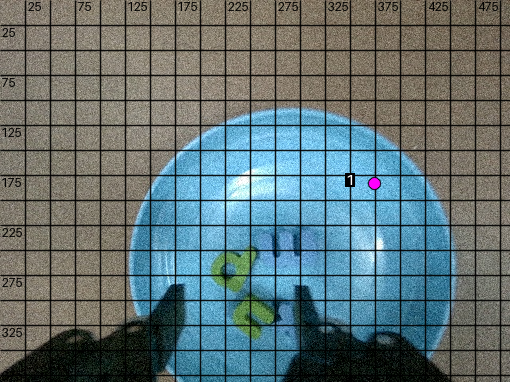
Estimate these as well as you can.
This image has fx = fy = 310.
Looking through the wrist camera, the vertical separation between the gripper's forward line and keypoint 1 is 6.6 cm up.
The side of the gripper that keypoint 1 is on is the right.
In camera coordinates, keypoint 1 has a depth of 19.7 cm.
